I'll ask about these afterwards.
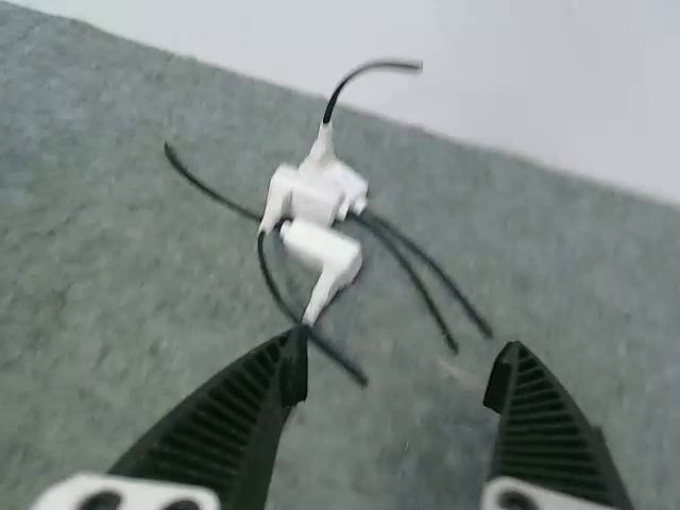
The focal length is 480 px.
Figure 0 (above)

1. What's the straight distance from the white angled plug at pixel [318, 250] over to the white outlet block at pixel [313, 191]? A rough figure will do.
2 inches
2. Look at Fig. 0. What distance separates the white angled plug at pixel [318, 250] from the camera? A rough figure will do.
12 inches
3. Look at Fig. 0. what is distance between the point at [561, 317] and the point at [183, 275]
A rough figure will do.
10 inches
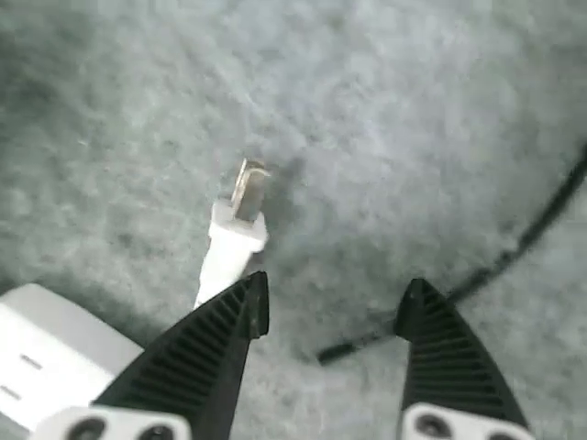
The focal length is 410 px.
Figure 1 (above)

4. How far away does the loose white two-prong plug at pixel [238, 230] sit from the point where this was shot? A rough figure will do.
5 inches
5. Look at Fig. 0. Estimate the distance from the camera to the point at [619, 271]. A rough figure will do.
14 inches
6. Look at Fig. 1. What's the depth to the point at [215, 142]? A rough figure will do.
5 inches
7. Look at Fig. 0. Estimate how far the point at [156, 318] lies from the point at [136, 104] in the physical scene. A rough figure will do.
8 inches
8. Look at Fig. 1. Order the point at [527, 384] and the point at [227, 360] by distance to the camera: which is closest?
the point at [227, 360]
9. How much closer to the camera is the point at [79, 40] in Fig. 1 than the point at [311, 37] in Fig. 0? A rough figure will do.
11 inches
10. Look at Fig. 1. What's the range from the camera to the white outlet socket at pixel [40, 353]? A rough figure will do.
4 inches
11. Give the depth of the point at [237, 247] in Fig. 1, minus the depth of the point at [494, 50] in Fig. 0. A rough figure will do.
-10 inches
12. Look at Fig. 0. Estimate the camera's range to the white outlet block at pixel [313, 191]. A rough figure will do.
13 inches
